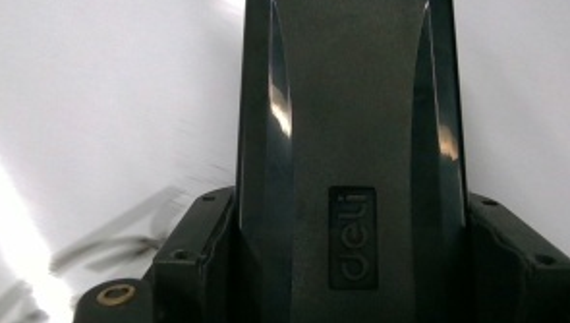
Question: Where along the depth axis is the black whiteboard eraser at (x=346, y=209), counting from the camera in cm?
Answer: I'd say 7.7 cm.

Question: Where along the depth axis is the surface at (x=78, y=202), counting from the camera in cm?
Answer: I'd say 11.3 cm.

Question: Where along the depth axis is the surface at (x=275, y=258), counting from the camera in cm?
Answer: I'd say 7.5 cm.

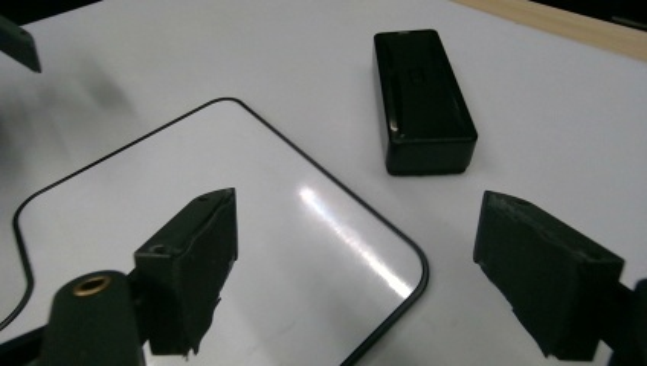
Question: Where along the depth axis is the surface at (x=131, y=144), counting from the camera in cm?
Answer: I'd say 23.8 cm.

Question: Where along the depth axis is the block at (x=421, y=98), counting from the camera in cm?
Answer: I'd say 20.0 cm.

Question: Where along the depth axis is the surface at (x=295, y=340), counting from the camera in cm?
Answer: I'd say 14.4 cm.

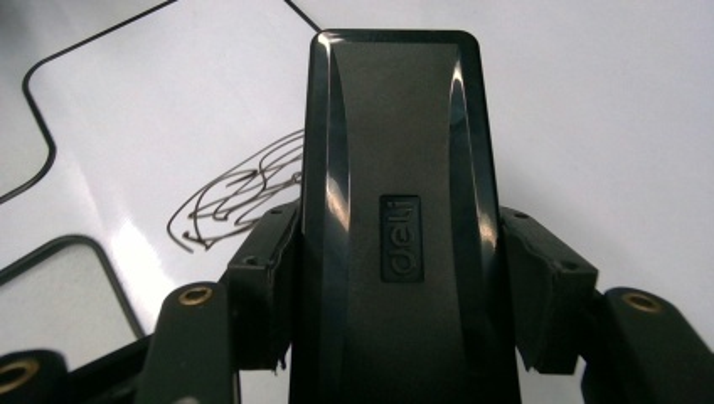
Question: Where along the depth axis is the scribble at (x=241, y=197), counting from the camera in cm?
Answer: I'd say 17.7 cm.

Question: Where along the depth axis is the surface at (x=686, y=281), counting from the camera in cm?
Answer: I'd say 15.4 cm.

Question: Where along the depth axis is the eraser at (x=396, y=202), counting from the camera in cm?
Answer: I'd say 8.1 cm.

